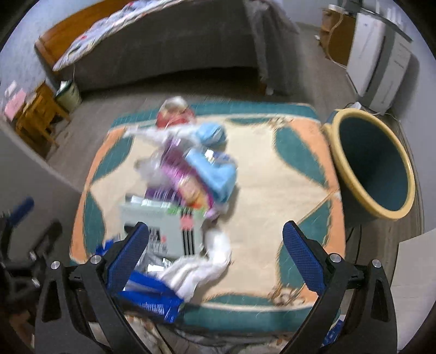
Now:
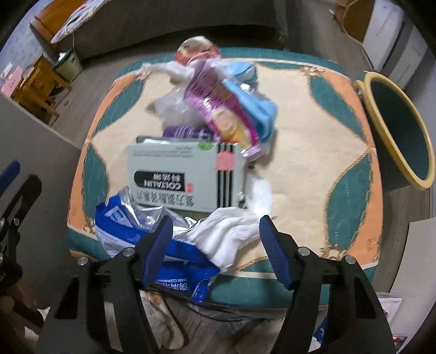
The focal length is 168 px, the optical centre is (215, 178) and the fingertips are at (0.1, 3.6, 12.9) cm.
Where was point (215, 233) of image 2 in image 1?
[179, 274]
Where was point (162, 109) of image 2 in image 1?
[144, 173]
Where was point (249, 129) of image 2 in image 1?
[207, 195]
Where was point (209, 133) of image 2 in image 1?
[179, 197]
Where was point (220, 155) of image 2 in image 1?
[182, 219]
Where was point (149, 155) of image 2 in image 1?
[134, 213]
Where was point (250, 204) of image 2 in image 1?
[210, 252]
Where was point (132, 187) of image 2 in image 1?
[122, 234]
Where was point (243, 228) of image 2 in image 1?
[201, 272]
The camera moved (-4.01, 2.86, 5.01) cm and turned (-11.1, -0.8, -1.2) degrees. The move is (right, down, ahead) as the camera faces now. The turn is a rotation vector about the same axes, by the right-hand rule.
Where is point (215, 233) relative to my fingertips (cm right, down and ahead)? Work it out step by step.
Same point in image 1: (179, 274)
Lens distortion: too large to triangulate
Estimated depth ≈ 13.0 cm
Right of the camera = (x − centre x) × depth / focal length = (215 − 215) × 13.0 / 168 = 0.0 cm
Down from the camera = (y − centre y) × depth / focal length = (233 − 178) × 13.0 / 168 = 4.3 cm
From the fingertips = (right, down, depth) − fingertips = (0.0, 4.3, 13.0) − (0.1, 3.6, 12.9) = (-0.1, 0.7, 0.1) cm
Would the fingertips close on that exact spot? yes
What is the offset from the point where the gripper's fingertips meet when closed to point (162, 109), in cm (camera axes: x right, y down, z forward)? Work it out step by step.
Same point in image 1: (144, 173)
Lens distortion: too large to triangulate
Estimated depth ≈ 19.9 cm
Right of the camera ≈ -7.0 cm
Down from the camera ≈ -9.0 cm
From the fingertips = (right, down, depth) − fingertips = (-7.0, -9.0, 19.9) − (0.1, 3.6, 12.9) = (-7.1, -12.6, 7.0) cm
Would the fingertips close on that exact spot? no
